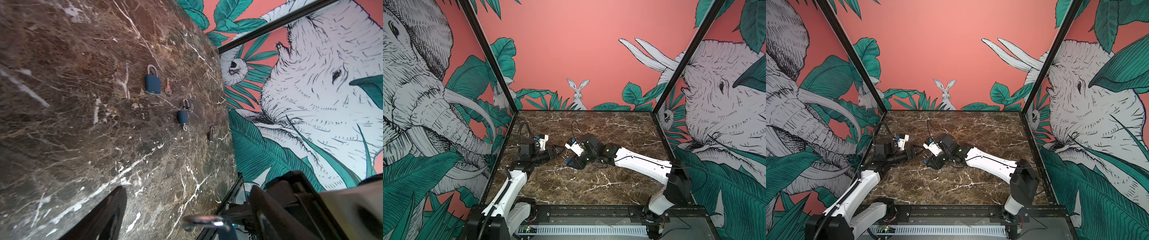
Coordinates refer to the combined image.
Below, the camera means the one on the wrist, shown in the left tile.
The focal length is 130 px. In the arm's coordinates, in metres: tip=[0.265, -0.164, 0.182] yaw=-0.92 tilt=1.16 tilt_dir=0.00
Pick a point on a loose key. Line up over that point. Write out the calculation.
Loose key: at (168, 88)
Where the gripper would land: (85, 182)
Gap right in the picture: about 0.144 m
Gap up in the picture: about 0.204 m
Picture right, in the arm's axes = (cos(yaw), sin(yaw)) = (cos(-0.92), sin(-0.92)) = (0.606, -0.796)
Picture up, in the arm's axes = (-sin(yaw), cos(yaw)) = (0.796, 0.606)
Move = gap right * picture right + gap up * picture up = 0.144 * (0.606, -0.796) + 0.204 * (0.796, 0.606) = (0.250, 0.009) m
New position = tip + move = (0.265, -0.164) + (0.250, 0.009) = (0.515, -0.155) m
Distance to move = sqrt(0.250^2 + 0.009^2) = 0.250 m
Already lined up (within 0.02 m)? 0.250 >= 0.02, so no
